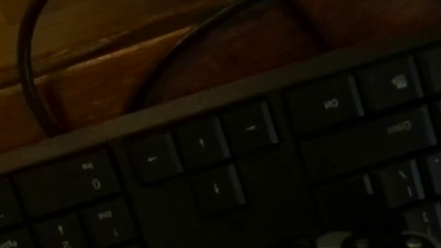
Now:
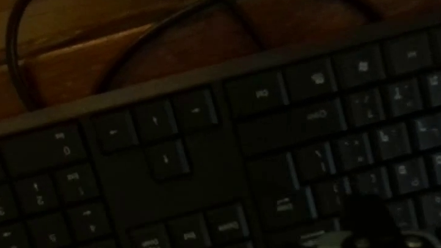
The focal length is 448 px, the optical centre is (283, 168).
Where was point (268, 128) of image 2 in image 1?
[340, 146]
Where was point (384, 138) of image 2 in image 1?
out of view
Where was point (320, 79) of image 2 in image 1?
[403, 82]
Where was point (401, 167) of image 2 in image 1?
out of view
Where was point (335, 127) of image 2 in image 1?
[423, 142]
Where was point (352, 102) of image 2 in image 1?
out of view
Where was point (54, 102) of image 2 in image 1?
[79, 125]
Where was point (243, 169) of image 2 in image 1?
[310, 197]
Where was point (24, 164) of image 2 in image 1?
[45, 202]
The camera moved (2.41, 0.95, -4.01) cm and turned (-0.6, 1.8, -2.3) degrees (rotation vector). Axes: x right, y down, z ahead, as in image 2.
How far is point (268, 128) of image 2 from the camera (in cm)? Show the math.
Same point in image 1: (340, 146)
Lens distortion: small
With the camera's turn undone = (340, 146) rotated by (0.6, -1.8, 2.3) degrees = (327, 143)
Disparity in x = 327 - 268 = 59 px
Pixels from centre = 327 - 283 = 44 px
Depth = (focal length × move right - pixels from centre × move ahead) / disparity = (448 × 2.41 - 44 × (-4.01)) / 59 = (1079.68 - (-176.44)) / 59 = 1256.12 / 59 = 21.3 cm
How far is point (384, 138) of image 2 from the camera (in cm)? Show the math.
Same point in image 1: out of view, so can't triangulate
Depth by eye ≈ 21.8 cm
